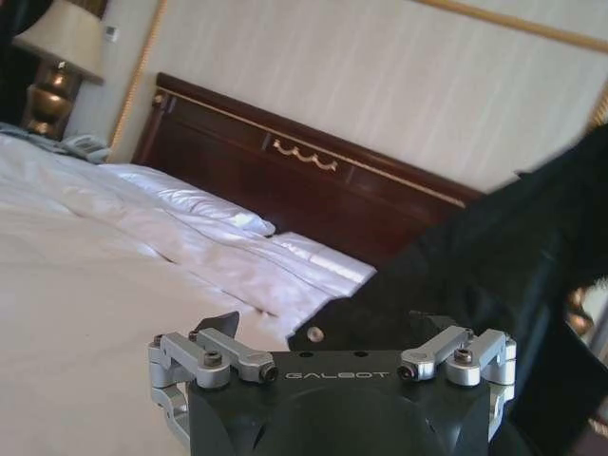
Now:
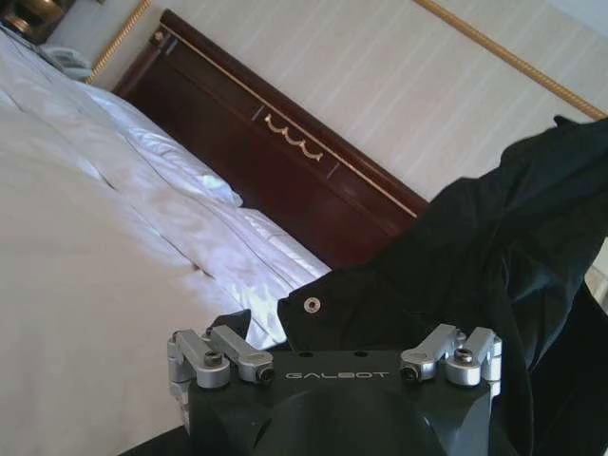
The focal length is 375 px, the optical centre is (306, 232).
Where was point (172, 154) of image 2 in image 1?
[202, 204]
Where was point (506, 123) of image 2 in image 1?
[505, 82]
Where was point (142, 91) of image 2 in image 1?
[157, 153]
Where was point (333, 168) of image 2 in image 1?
[350, 172]
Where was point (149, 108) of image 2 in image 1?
[168, 166]
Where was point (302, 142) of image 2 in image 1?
[314, 157]
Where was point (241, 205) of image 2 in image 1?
[275, 232]
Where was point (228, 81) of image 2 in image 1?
[231, 120]
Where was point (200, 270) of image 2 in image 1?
[263, 312]
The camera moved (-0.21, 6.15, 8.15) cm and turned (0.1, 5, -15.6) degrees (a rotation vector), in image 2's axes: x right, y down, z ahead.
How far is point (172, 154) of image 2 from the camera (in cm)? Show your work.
Same point in image 1: (202, 204)
Lens distortion: small
With the camera's turn undone = (202, 204) rotated by (-0.1, -5, 15.6) degrees = (178, 172)
Disparity in y = 172 − 154 = 18 px
Pixels from centre = 172 − 232 = -60 px
Depth = (focal length × move down − pixels from centre × move ahead) ÷ disparity = (375 × 6.15 − (-60) × 8.15) ÷ 18 = (2306.25 − (-489)) ÷ 18 = 2795.25 ÷ 18 = 155.3 cm
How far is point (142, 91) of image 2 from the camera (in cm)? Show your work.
Same point in image 1: (157, 153)
Lens distortion: small
With the camera's turn undone = (157, 153) rotated by (-0.1, -5, 15.6) degrees = (146, 108)
Disparity in y = 108 − 91 = 17 px
Pixels from centre = 108 − 232 = -124 px
Depth = (focal length × move down − pixels from centre × move ahead) ÷ disparity = (375 × 6.15 − (-124) × 8.15) ÷ 17 = (2306.25 − (-1010.6)) ÷ 17 = 3316.85 ÷ 17 = 195.1 cm
